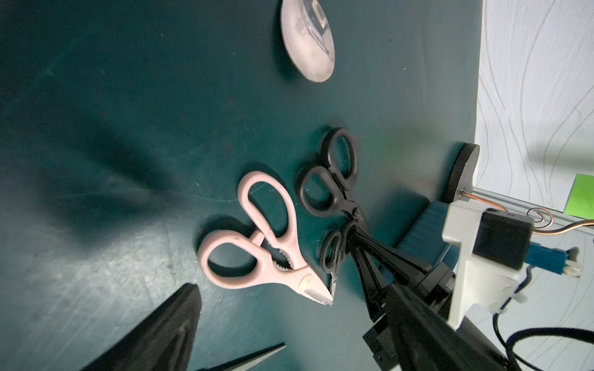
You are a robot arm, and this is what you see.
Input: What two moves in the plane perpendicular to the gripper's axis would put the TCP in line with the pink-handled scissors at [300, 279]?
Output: 0.006 metres right, 0.076 metres down
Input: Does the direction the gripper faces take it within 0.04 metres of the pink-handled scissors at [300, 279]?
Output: no
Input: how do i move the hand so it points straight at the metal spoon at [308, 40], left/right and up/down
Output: 0.008 metres right, 0.101 metres up
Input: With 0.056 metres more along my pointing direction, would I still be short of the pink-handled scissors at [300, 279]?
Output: yes
